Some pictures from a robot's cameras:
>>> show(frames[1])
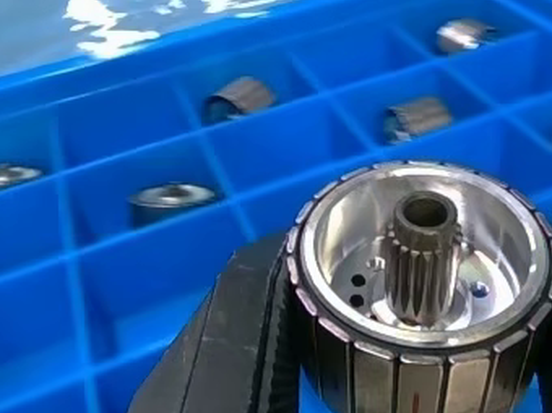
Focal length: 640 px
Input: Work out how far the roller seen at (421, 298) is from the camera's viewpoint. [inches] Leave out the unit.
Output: 3.1
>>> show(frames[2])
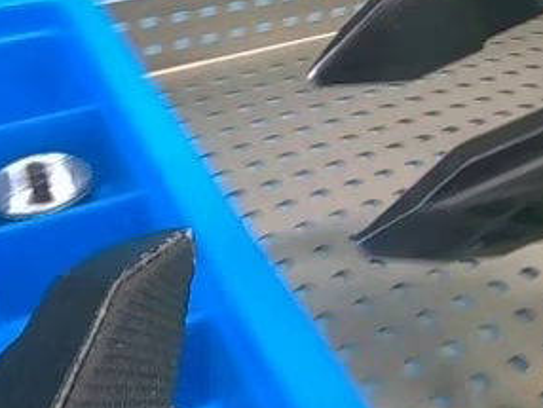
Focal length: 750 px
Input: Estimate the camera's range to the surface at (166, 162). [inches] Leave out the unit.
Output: 8.8
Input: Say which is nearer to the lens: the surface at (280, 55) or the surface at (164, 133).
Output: surface at (164, 133)
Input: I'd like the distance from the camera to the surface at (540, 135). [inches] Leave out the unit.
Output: 6.3
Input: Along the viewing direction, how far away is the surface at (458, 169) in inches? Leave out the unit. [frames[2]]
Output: 6.7
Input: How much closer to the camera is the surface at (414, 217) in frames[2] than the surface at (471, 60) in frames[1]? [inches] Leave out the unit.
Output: 3.7
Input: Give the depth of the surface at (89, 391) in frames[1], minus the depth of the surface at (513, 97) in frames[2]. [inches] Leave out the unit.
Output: -8.0
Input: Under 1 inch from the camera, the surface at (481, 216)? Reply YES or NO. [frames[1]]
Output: NO.
